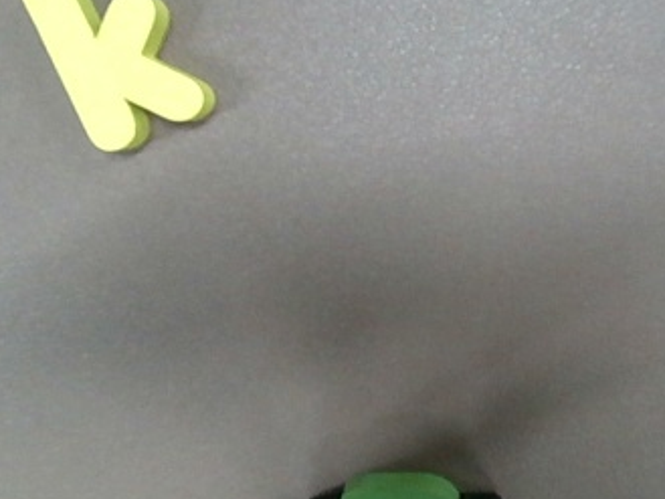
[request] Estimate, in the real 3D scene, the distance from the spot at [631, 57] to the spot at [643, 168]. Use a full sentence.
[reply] The spot at [643, 168] lies at a distance from the spot at [631, 57] of about 0.020 metres.
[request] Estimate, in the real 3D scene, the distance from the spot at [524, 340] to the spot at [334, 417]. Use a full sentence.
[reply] The spot at [334, 417] lies at a distance from the spot at [524, 340] of about 0.040 metres.
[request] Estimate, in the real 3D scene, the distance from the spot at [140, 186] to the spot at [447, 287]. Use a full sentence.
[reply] The spot at [447, 287] lies at a distance from the spot at [140, 186] of about 0.061 metres.
